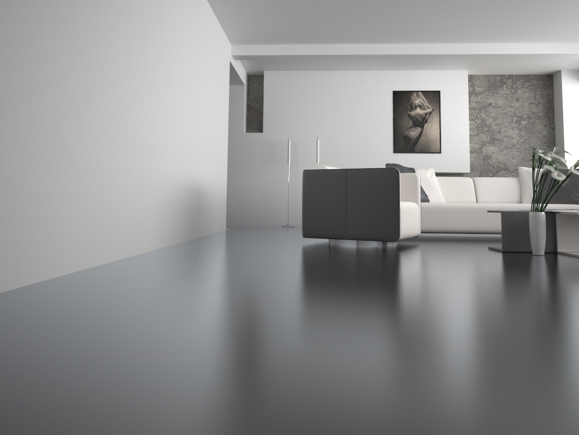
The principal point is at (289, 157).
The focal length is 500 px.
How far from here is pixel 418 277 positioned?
243 centimetres

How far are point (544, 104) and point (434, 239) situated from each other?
432 centimetres

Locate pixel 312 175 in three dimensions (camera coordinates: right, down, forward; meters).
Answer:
(0.21, 0.16, 4.47)

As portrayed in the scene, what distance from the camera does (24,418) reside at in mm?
796

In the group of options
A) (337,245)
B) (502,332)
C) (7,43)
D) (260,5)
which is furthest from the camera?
(260,5)

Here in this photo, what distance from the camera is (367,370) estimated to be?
1.05 meters

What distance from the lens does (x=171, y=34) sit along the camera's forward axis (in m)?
4.04

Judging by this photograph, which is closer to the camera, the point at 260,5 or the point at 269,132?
the point at 260,5

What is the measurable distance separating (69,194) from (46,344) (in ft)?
4.28

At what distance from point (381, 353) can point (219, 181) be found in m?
5.02

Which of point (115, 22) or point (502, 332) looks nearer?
point (502, 332)

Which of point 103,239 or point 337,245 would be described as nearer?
point 103,239

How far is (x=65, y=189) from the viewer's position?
7.76ft

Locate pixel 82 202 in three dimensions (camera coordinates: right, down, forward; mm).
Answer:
(-1053, 227, 2530)

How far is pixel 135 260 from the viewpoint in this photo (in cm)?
297

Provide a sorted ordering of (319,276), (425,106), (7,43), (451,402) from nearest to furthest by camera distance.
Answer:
(451,402), (7,43), (319,276), (425,106)

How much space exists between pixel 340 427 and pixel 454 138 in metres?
7.53

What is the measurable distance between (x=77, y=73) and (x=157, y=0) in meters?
1.42

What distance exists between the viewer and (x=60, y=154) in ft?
7.60

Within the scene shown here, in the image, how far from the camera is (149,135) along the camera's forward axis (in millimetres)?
3534

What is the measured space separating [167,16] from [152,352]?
326 cm

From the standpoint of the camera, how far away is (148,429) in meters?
0.77

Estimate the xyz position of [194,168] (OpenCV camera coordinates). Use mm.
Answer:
(-921, 105, 4814)
